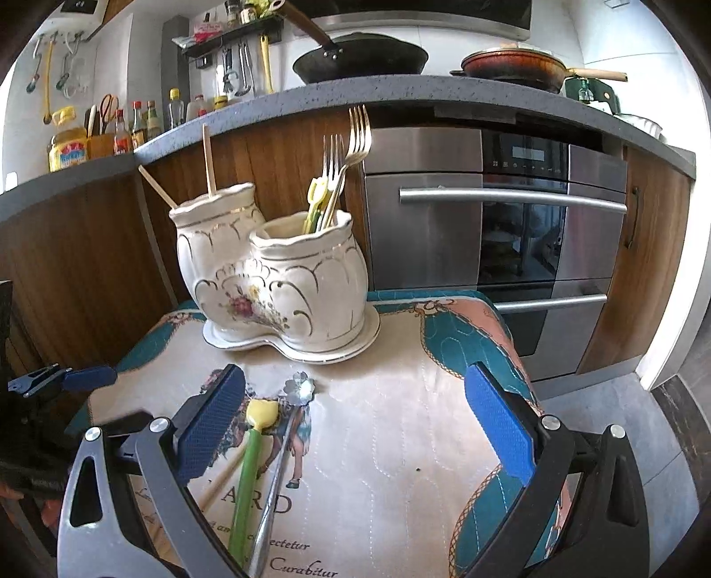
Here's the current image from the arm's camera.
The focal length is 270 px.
From the camera's point of view, which is nearer: the metal spoon seen at x=285, y=445 or the steel oven seen at x=489, y=222? The metal spoon is closer to the camera.
Let me know how far beyond the white double-pot ceramic holder seen at x=276, y=285 the point at x=212, y=340 sits along the viewing direction. [m] 0.059 m, approximately.
The cloth-covered table seen at x=400, y=400 — depth? [m] Approximately 0.188 m.
Does the point at x=192, y=277 lie beyond 0.1 m of the camera? Answer yes or no. yes
How much distance separates the camera from the yellow-green spoon seen at x=251, y=454? [m] 0.153 m, roughly.
